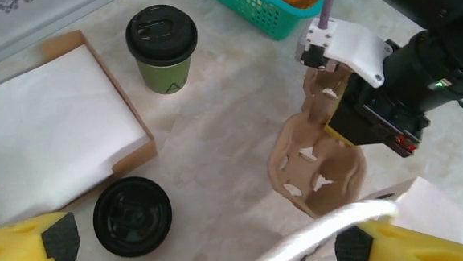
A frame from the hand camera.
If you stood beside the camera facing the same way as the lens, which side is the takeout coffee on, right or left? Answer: left
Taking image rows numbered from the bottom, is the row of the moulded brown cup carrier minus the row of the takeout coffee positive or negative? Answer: negative
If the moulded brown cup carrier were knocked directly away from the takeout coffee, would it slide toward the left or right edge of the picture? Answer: right
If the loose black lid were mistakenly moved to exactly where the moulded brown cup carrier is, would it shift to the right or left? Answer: right
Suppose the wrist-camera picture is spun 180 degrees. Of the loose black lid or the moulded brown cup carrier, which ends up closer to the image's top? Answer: the loose black lid
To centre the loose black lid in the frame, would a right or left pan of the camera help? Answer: left
